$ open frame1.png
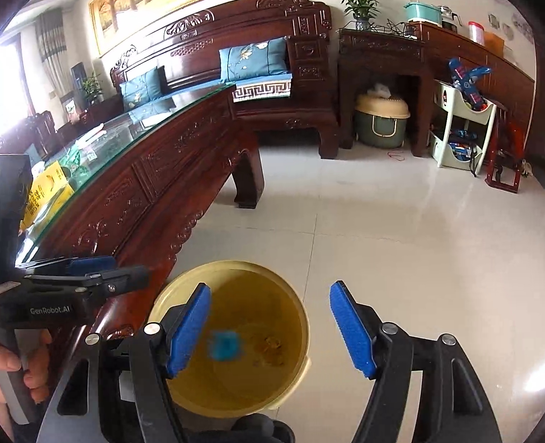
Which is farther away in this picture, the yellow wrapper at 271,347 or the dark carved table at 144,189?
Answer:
yellow wrapper
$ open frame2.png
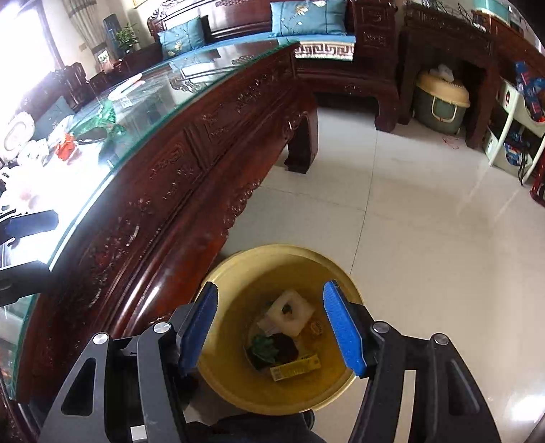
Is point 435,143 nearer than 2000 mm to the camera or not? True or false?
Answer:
true
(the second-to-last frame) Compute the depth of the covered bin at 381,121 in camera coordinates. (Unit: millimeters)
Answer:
1048
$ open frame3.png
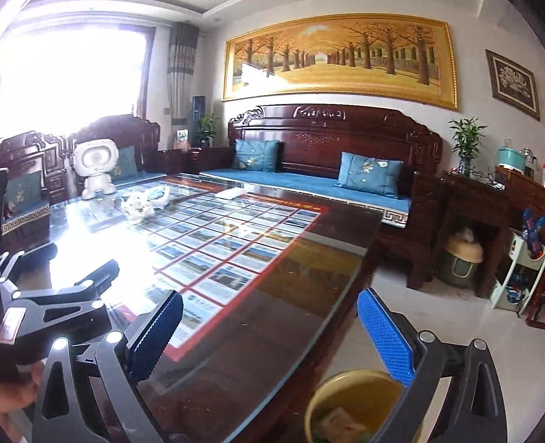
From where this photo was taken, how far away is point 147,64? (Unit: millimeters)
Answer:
1823
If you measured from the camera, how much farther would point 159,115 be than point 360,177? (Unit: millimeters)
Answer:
686
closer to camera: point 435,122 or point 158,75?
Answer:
point 435,122
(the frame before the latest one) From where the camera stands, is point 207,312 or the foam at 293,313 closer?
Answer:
point 207,312
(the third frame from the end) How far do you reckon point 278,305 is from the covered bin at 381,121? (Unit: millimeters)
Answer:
1143
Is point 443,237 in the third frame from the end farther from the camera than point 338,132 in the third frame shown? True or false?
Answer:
false
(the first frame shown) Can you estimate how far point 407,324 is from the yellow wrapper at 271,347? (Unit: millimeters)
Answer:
398
